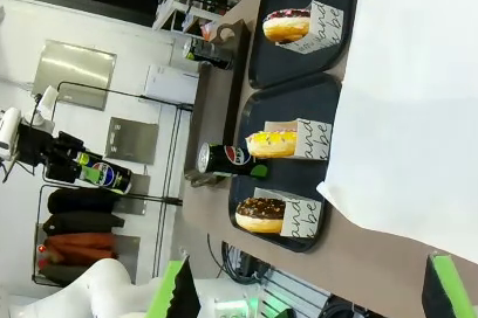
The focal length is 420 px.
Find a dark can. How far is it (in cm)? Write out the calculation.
Pixel: (217, 159)
Edge pixels: (198, 157), (266, 166)
Span in pixels = sqrt((266 - 198)^2 + (166 - 157)^2) = 69 px
True span: about 11.9 cm
Distance = focal length * true span / span in pixels = 420 * 11.9 / 69 = 72.4 cm
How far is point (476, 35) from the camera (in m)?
0.379
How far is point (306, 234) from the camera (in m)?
0.567
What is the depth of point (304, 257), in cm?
59.5
